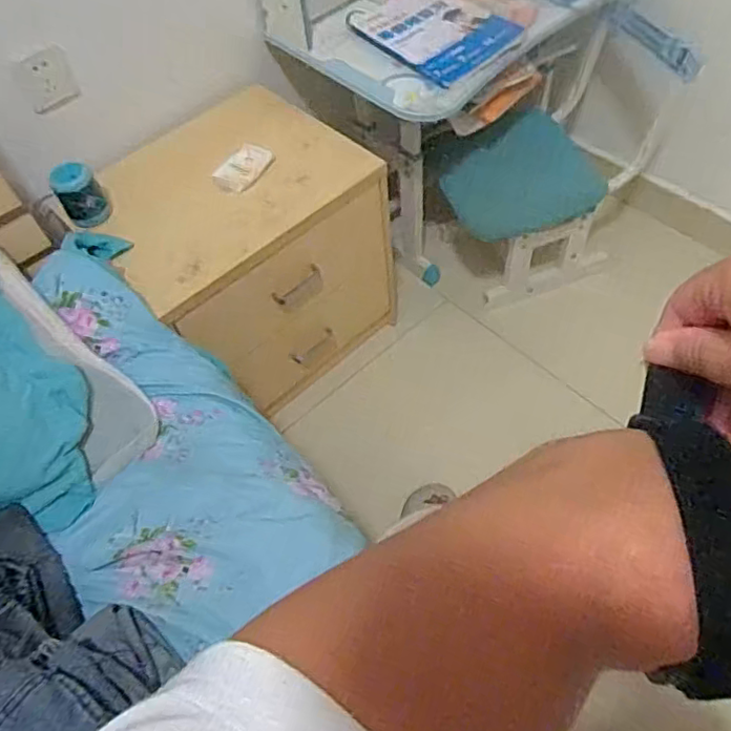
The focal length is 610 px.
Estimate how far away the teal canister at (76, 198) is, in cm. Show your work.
Opposite edges: (61, 163), (99, 225)
Physical size ~ 12.1 cm
Size in the image = sqrt((99 - 61)**2 + (225 - 163)**2) = 73 px
Distance from the camera = focal length * physical size / size in the image = 610 * 12.1 / 73 = 101.1 cm
